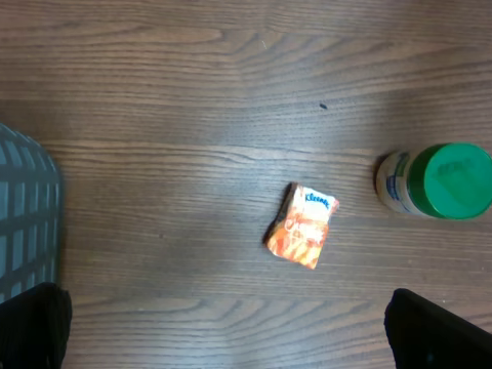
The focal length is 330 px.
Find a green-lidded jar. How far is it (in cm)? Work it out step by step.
Position in the image: (437, 180)
Edge pixels: (437, 145), (437, 217)
Size in the image = 217 − 145 = 72 px
Physical size ≈ 6.2 cm
Distance from the camera = focal length × physical size / size in the image = 330 × 6.2 / 72 = 28.4 cm
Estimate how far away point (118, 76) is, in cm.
34.7
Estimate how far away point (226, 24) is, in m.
0.351
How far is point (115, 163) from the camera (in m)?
0.348
